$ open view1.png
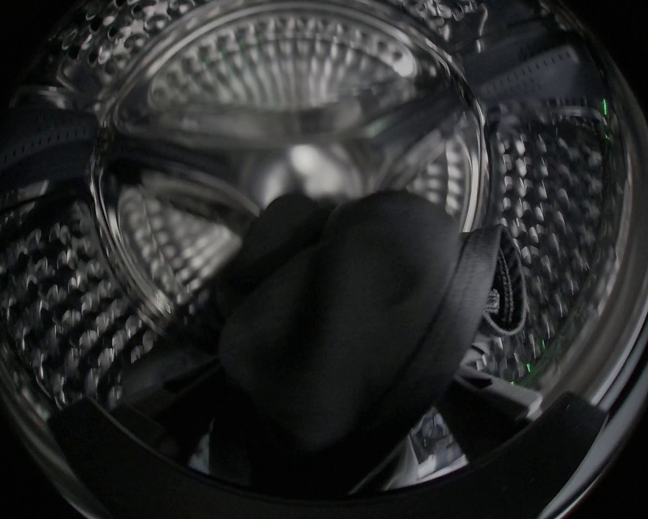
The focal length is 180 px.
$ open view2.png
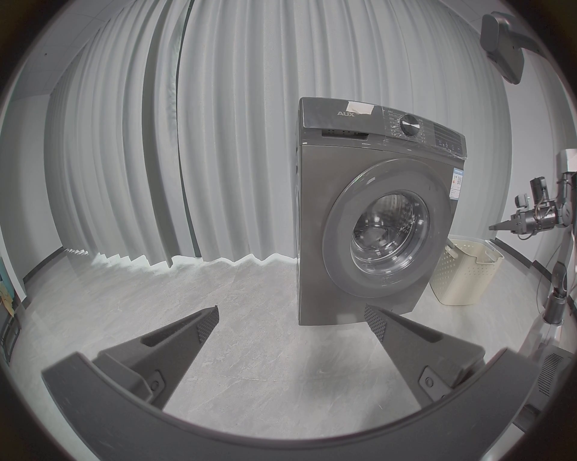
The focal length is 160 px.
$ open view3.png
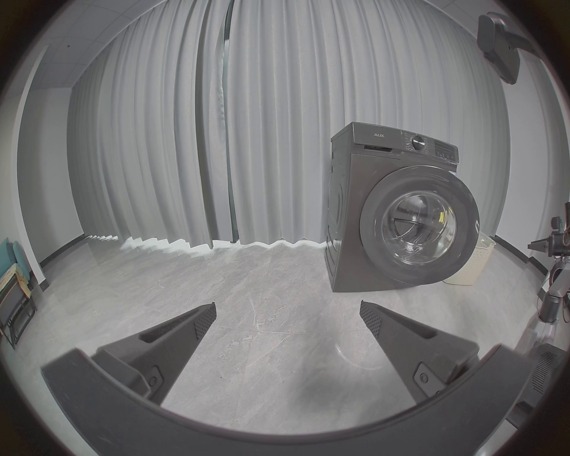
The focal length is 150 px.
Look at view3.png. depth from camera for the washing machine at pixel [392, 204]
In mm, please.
The washing machine at pixel [392, 204] lies at roughly 558 millimetres from the camera.
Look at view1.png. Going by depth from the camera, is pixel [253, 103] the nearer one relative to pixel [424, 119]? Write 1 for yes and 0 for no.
1
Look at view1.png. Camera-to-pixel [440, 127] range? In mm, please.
Pixel [440, 127] appears at a camera distance of 141 millimetres.
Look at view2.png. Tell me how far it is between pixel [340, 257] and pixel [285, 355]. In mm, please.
Measured in 3D, the distance from pixel [340, 257] to pixel [285, 355] is 459 millimetres.
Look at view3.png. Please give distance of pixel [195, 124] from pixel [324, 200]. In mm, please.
A string stretched from pixel [195, 124] to pixel [324, 200] would measure 1088 millimetres.
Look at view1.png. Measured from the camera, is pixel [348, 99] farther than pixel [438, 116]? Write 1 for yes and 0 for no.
0
